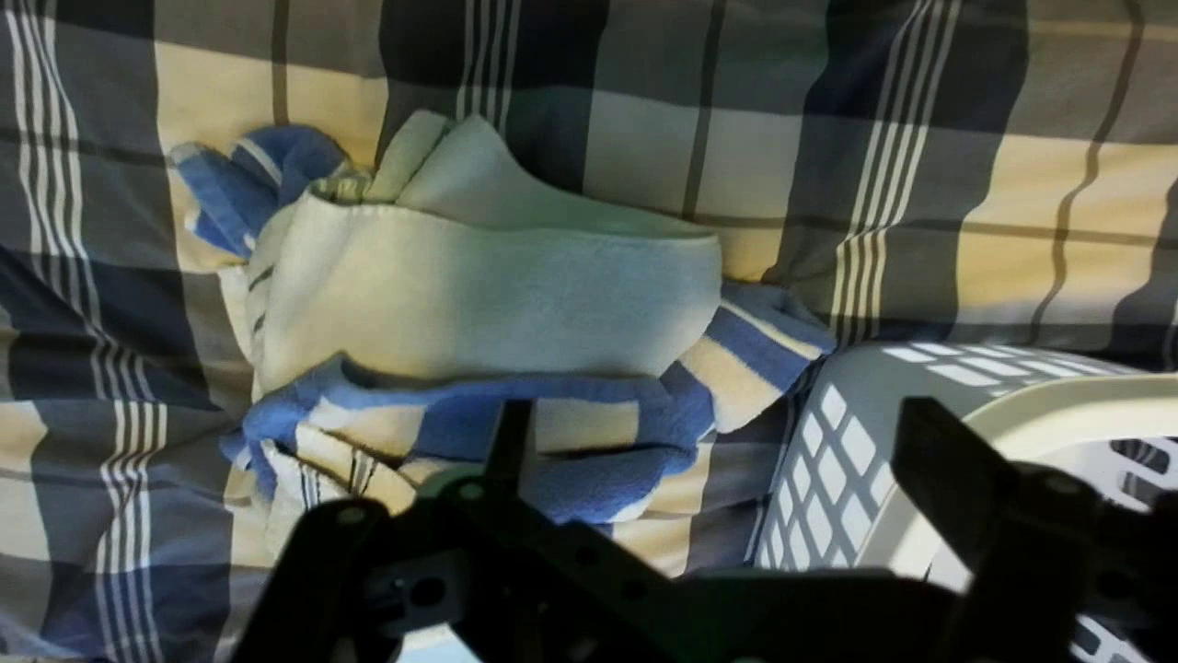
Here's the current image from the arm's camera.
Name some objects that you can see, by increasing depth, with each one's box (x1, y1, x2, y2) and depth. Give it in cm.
1. white towel: [248, 117, 721, 393]; 39.9 cm
2. blue striped towel: [172, 127, 835, 523]; 42.0 cm
3. white plastic laundry basket: [756, 343, 1178, 663]; 45.7 cm

